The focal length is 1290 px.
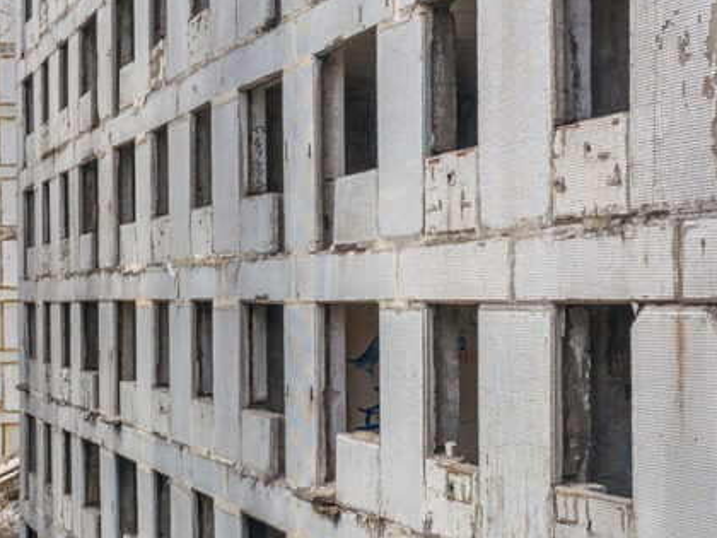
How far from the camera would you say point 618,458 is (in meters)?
7.25

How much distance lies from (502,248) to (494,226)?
0.60 feet

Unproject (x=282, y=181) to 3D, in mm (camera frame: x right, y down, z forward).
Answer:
(-692, -779, 11803)

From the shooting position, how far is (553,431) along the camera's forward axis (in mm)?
6987

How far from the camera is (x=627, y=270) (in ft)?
21.0

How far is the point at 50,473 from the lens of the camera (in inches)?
837

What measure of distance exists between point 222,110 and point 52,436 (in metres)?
10.3

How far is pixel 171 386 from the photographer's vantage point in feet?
46.4

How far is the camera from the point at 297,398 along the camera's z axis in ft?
35.0

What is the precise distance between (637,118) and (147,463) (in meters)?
9.88

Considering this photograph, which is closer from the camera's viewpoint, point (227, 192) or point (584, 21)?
point (584, 21)

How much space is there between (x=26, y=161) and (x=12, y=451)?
16.0 m

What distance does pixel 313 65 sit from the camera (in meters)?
10.6

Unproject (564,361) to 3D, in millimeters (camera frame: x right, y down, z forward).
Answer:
(1125, 509, 7084)

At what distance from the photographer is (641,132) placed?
6343 millimetres

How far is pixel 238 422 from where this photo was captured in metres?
12.0

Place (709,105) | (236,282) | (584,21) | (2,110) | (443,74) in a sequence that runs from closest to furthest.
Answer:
(709,105), (584,21), (443,74), (236,282), (2,110)

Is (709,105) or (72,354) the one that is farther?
(72,354)

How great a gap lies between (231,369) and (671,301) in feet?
22.2

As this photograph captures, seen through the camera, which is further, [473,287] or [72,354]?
[72,354]

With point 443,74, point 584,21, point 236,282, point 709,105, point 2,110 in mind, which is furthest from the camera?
point 2,110

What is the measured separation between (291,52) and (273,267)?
182 centimetres

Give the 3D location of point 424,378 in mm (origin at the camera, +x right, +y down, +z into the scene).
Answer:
(432, 725, 8512)
